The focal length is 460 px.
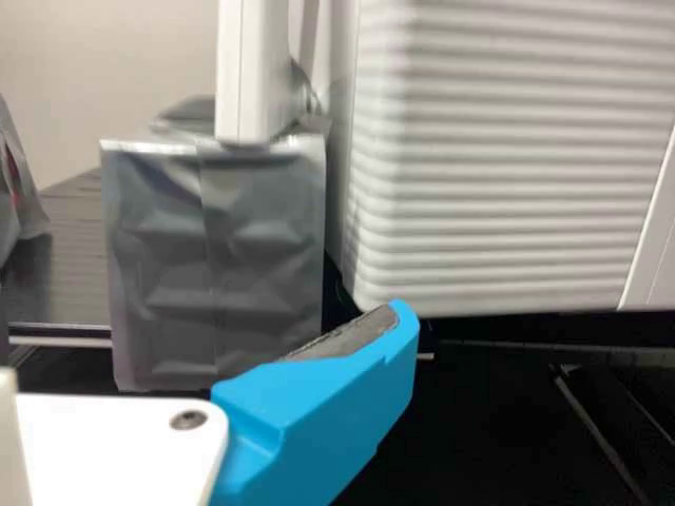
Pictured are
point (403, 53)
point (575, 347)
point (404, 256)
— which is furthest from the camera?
point (575, 347)

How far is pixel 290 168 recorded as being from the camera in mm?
185

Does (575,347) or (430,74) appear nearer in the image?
(430,74)

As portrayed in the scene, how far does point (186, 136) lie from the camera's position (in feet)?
0.63

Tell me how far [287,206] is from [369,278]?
0.157ft

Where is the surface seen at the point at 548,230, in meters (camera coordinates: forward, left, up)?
(0.198, -0.090, 0.010)

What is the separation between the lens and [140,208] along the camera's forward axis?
0.619 ft

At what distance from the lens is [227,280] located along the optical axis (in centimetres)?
20.4

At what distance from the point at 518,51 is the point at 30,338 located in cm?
28.7

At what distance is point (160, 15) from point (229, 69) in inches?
29.28

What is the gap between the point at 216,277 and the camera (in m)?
0.20

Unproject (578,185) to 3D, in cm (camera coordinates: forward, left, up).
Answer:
(19.1, -9.9, 2.8)

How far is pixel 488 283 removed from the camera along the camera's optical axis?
0.20 m

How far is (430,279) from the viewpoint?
201mm

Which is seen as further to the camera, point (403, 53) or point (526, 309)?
point (526, 309)

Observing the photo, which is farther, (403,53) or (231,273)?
(231,273)

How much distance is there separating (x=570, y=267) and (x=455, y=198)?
2.57 inches

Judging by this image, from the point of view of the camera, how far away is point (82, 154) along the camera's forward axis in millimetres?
879

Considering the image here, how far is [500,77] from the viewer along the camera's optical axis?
169 millimetres

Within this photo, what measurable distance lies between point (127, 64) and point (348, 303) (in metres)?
0.78

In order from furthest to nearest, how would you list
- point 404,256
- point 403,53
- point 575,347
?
point 575,347 > point 404,256 > point 403,53

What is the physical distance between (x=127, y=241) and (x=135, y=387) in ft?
0.24

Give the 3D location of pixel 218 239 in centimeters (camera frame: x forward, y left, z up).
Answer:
(19.6, 5.0, 0.6)
